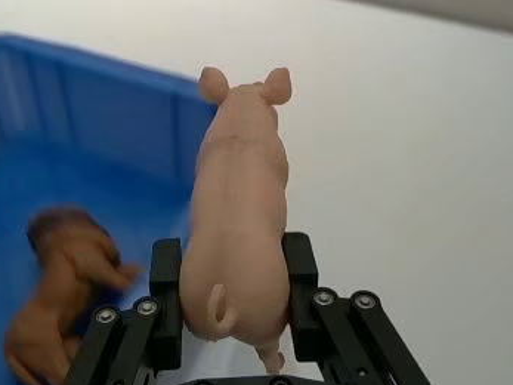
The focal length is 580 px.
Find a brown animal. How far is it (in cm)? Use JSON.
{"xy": [77, 255], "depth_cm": 26.5}
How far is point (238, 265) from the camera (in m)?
0.155
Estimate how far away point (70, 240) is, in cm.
27.3
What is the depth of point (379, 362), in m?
0.133
